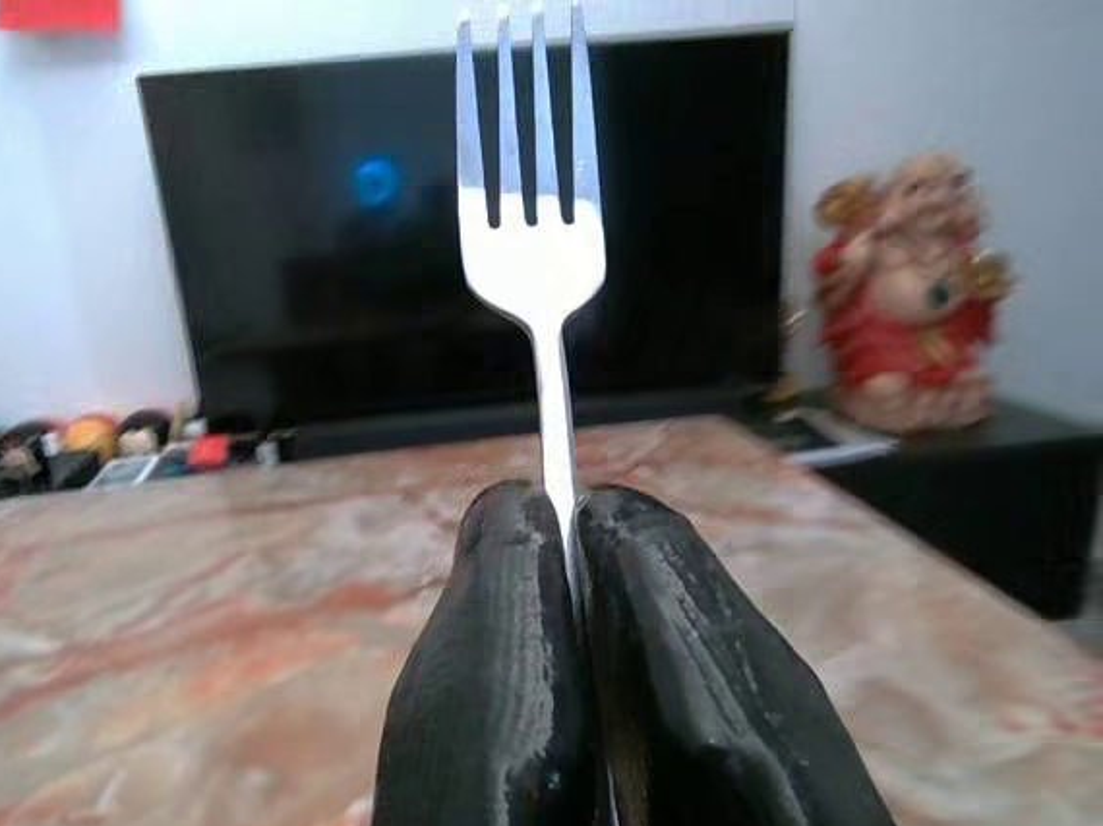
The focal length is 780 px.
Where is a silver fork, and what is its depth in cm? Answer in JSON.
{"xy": [536, 271], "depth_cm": 12.1}
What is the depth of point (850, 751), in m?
0.062
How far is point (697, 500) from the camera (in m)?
0.681
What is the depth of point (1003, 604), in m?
0.481
